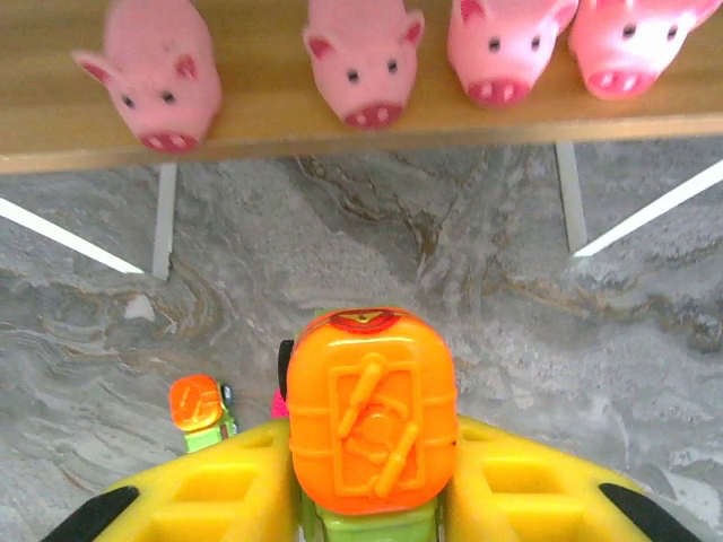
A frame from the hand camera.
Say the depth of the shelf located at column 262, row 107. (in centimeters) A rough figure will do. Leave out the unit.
14

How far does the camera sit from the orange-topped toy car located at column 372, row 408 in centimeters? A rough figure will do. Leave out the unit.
6

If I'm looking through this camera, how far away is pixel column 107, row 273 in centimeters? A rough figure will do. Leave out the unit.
30

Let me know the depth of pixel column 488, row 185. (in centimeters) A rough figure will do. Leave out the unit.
31

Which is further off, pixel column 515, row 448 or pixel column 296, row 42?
pixel column 296, row 42

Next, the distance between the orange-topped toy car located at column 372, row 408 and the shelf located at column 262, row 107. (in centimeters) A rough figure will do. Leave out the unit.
12

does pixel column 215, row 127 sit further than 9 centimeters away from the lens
yep

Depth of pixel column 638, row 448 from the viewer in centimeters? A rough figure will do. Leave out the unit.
26

